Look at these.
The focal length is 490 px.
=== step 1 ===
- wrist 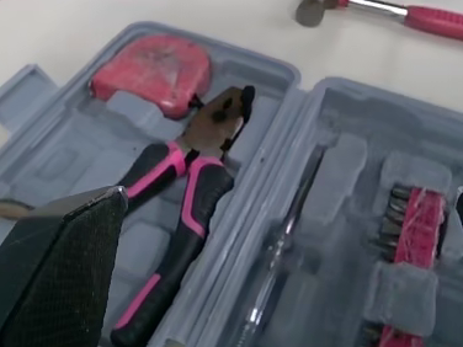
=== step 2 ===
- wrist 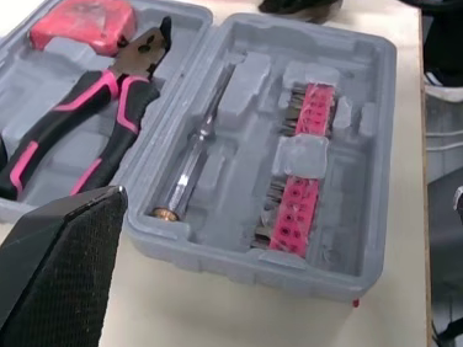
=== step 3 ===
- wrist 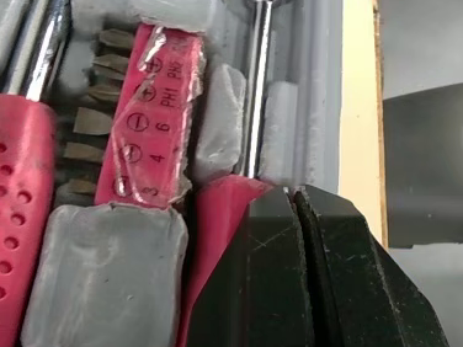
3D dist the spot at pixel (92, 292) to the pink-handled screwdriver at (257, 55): 7 cm
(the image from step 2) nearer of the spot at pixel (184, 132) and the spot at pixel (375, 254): the spot at pixel (375, 254)
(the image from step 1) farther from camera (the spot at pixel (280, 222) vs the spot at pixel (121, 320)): the spot at pixel (280, 222)
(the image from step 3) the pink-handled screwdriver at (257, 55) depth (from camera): 13 cm
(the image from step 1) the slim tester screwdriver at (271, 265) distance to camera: 22 cm
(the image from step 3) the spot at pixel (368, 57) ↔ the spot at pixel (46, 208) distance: 11 cm
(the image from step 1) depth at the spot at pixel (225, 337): 19 cm
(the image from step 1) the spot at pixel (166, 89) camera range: 28 cm
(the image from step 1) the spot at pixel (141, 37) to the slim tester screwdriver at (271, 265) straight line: 17 cm
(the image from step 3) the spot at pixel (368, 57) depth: 15 cm
